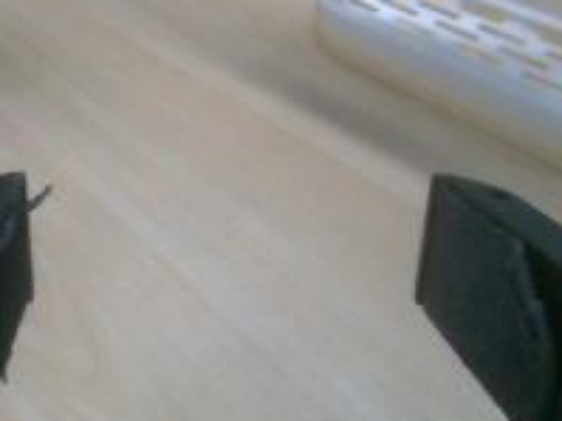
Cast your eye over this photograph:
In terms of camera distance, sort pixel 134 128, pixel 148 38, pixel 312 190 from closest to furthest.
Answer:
pixel 312 190 < pixel 134 128 < pixel 148 38

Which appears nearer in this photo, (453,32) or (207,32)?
(453,32)

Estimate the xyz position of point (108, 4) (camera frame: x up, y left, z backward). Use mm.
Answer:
(121, 100, -341)

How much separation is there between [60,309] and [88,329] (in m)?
0.015

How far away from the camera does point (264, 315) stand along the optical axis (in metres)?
0.210

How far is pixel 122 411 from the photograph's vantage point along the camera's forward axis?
190 mm

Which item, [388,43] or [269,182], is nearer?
[269,182]

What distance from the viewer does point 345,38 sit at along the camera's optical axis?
28.7cm

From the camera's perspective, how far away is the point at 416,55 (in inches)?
10.45

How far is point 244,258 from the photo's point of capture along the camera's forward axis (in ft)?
0.738

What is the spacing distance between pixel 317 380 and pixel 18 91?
8.19 inches

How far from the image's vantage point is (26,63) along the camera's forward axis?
0.310m

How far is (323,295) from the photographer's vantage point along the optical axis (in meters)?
0.215

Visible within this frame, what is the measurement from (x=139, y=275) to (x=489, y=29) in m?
0.186

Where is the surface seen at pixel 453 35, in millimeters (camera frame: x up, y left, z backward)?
(77, -74, -282)

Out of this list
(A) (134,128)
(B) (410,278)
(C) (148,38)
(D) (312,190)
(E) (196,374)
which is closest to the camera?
(E) (196,374)

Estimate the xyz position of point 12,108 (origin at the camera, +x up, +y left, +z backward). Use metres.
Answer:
(0.050, 0.133, -0.286)

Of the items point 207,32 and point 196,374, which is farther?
point 207,32

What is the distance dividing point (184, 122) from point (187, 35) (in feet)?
0.226

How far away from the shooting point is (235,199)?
243 millimetres

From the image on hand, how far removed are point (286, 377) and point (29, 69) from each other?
0.214 m

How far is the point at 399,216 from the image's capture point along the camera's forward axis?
0.235 metres

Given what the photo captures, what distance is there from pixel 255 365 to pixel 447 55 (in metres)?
0.147
